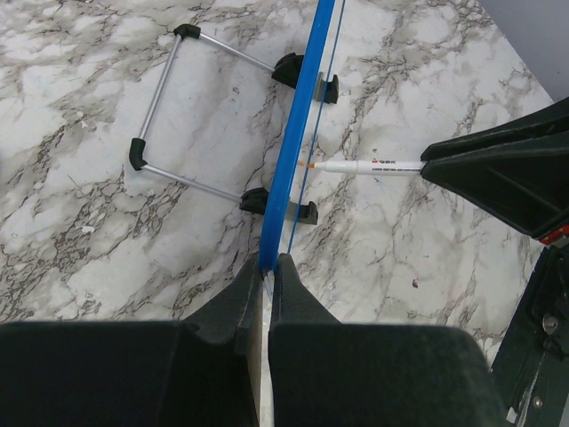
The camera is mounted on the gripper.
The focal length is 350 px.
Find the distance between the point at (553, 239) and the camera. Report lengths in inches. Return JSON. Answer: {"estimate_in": 8.4}
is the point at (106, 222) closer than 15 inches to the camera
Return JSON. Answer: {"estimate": true}
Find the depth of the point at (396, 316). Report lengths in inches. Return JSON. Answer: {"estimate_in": 14.1}
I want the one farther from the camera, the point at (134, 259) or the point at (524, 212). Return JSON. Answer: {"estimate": "point at (134, 259)"}
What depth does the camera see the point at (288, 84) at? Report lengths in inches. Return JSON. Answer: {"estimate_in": 14.3}
